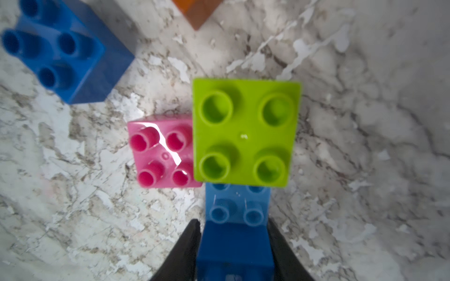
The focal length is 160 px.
The pink brick @ <161, 155> sits on which side of the fingers, left or right? From what I can see, left.
Looking at this wrist-camera photo, should the end effector go up or down to be pointed right at the pink brick @ <161, 155>? Up from the camera's view.
How far back from the lens is the pink brick @ <161, 155>? Estimated at 7.2cm.
